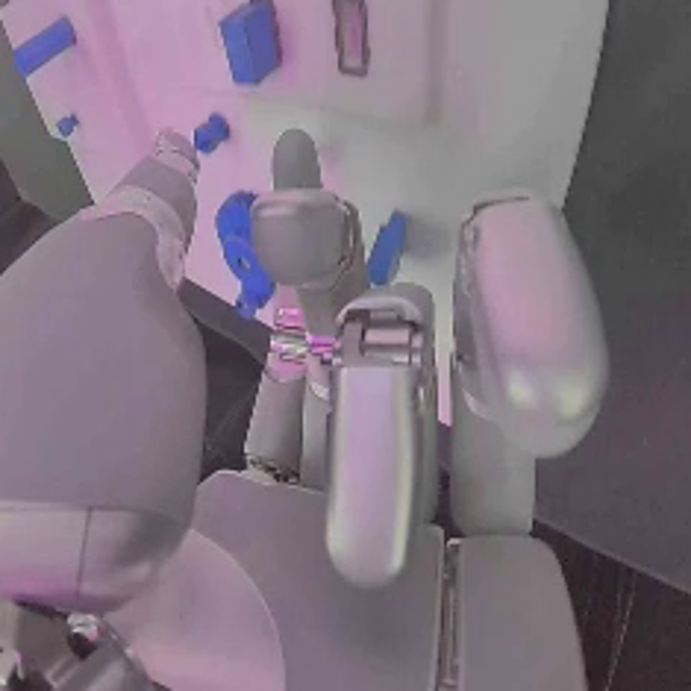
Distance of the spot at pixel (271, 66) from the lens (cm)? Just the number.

12.8

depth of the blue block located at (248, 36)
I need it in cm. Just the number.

11.4

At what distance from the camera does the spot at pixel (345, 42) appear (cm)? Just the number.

11.8

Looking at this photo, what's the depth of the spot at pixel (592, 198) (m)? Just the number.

0.128

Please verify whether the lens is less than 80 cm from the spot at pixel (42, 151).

yes

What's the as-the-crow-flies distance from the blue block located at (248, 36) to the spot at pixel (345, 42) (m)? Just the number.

0.033

